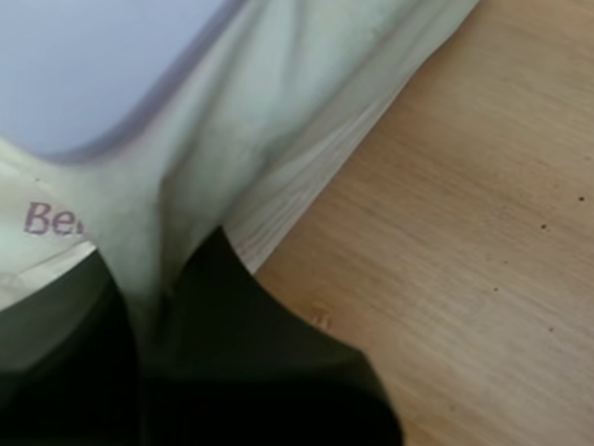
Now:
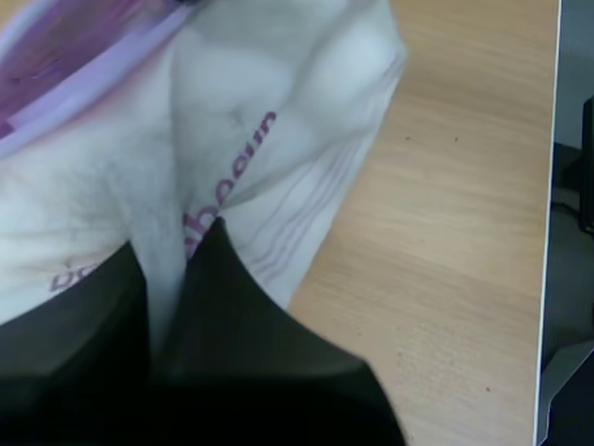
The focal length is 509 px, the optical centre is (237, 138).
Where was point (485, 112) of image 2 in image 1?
out of view
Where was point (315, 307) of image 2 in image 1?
[523, 123]
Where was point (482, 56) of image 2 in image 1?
out of view
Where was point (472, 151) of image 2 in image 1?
out of view
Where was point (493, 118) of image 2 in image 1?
out of view
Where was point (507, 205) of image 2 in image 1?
out of view
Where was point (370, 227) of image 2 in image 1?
out of view
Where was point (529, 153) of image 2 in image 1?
out of view
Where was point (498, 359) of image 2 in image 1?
out of view
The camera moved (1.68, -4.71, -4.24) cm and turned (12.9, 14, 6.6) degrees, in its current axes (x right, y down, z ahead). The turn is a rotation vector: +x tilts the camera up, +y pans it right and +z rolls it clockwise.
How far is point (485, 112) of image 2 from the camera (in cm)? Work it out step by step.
In image 1: out of view, so can't triangulate
Estimated depth ≈ 26.8 cm
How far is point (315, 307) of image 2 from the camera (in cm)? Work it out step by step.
In image 1: (523, 123)
Lens distortion: small
Without the rotation = (523, 123) rotated by (-12.9, -14, -6.6) degrees = (382, 211)
Shift in y = 211 − 307 = -96 px
Pixels from centre = 211 − 138 = 73 px
Depth = (focal length × move down − pixels from centre × move ahead) / shift = (509 × (-4.71) − 73 × (-4.24)) / (-96) = (-2397.39 − (-309.52)) / (-96) = -2087.87 / (-96) = 21.7 cm
